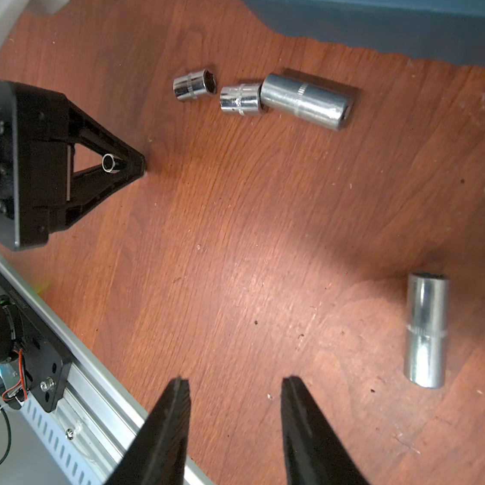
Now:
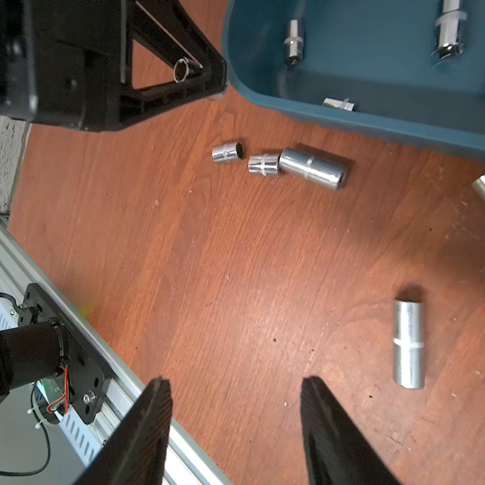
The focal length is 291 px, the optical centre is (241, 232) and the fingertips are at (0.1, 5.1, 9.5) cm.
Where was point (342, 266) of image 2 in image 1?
[342, 232]
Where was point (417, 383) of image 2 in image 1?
[434, 382]
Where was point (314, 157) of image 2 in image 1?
[307, 85]
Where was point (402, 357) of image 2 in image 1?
[417, 348]
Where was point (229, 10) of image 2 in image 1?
out of view
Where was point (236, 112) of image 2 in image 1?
[204, 30]
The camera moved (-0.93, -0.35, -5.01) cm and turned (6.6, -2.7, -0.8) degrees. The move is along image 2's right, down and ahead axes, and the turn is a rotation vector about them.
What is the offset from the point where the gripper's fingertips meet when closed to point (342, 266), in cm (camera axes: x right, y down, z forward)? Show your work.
Same point in image 1: (342, 232)
Lens distortion: small
Without the rotation = (342, 232) rotated by (-6.6, 2.7, 0.8) degrees = (358, 268)
Disparity in x = 358 - 342 = 16 px
Pixels from centre = 358 - 241 = 117 px
Depth = (focal length × move right - pixels from centre × move ahead) / disparity = (291 × (-0.93) - 117 × (-5.01)) / 16 = (-270.63 - (-586.17)) / 16 = 315.54 / 16 = 19.7 cm
Right of the camera ≈ 6.9 cm
Down from the camera ≈ 2.1 cm
Offset = (right, down, depth) - fingertips = (6.9, 2.1, 19.7) - (0.1, 5.1, 9.5) = (6.8, -3.0, 10.2) cm
If I closed now, would that point be between the fingertips? no
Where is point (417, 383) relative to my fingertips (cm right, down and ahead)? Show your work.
Same point in image 1: (434, 382)
Lens distortion: small
Without the rotation = (434, 382) rotated by (-6.6, 2.7, 0.8) degrees = (467, 437)
Disparity in y = 437 - 383 = 54 px
Pixels from centre = 437 - 232 = 205 px
Depth = (focal length × move down - pixels from centre × move ahead) / disparity = (291 × (-0.35) - 205 × (-5.01)) / 54 = (-101.85 - (-1027.05)) / 54 = 925.2 / 54 = 17.1 cm
Right of the camera ≈ 10.4 cm
Down from the camera ≈ 8.4 cm
Offset = (right, down, depth) - fingertips = (10.4, 8.4, 17.1) - (0.1, 5.1, 9.5) = (10.3, 3.3, 7.6) cm
If I closed now, would that point be between the fingertips? no
